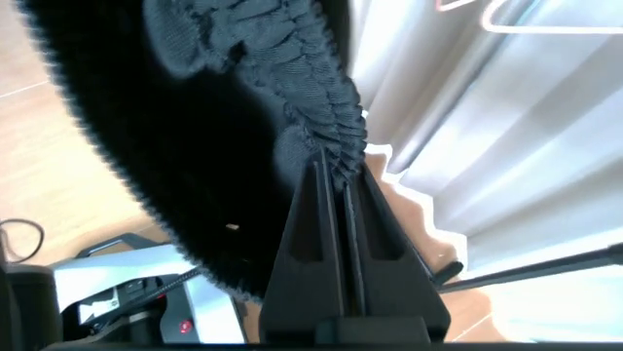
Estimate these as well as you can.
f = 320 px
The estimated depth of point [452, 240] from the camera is 120.1 cm.
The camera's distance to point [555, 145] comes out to 64.2 cm.
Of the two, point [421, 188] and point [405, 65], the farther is point [421, 188].
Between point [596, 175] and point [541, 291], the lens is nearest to point [596, 175].
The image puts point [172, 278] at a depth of 87.4 cm.
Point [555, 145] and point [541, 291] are 53.8 cm apart.
